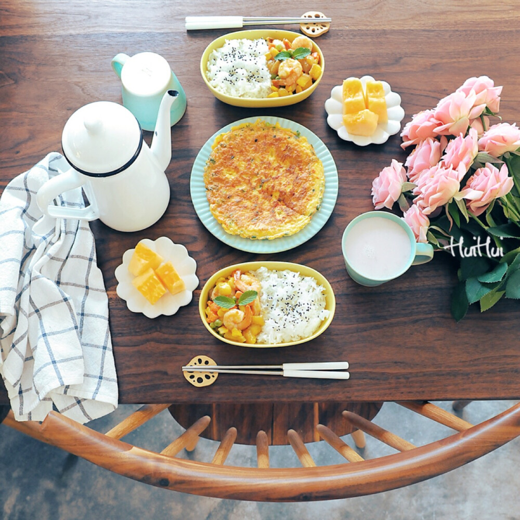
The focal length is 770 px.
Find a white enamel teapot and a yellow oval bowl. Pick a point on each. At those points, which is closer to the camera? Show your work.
White enamel teapot: pixel (113, 167), depth ≈ 91.0 cm
Yellow oval bowl: pixel (269, 267), depth ≈ 100.4 cm
Depths: 91.0 < 100.4
Answer: white enamel teapot
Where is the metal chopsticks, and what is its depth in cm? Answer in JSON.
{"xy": [282, 369], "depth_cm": 99.3}
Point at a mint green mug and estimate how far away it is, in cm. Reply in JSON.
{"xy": [380, 247], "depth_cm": 99.8}
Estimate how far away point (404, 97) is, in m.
1.105
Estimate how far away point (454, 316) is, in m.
1.012
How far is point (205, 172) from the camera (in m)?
1.057
